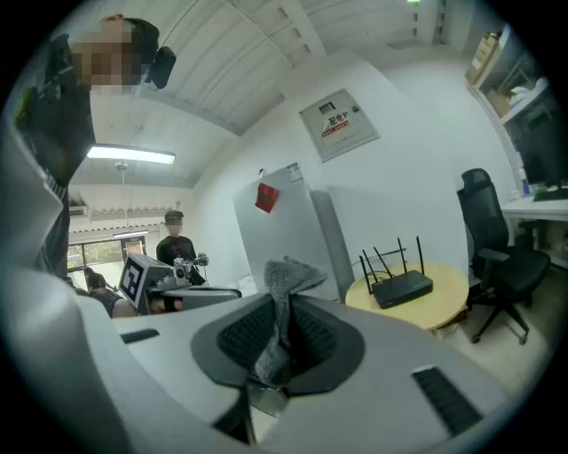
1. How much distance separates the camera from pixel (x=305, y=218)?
Approximately 0.733 m.
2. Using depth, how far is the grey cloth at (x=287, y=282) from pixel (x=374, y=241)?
Approximately 0.966 m.
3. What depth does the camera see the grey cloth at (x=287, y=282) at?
Approximately 0.100 m.
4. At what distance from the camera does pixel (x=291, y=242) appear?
Approximately 0.767 m.
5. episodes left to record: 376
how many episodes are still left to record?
376 episodes
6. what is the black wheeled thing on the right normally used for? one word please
sitting
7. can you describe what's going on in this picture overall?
it's a fisheye view of a white room with a gripper in the foreground holding a piece of grey fabric. there's a router with several antennas on a round yellow table, a tall fridge-like cabinet against the wall and a black chair by a desk on the right. a few people are over on the left side, with some equipment near them.
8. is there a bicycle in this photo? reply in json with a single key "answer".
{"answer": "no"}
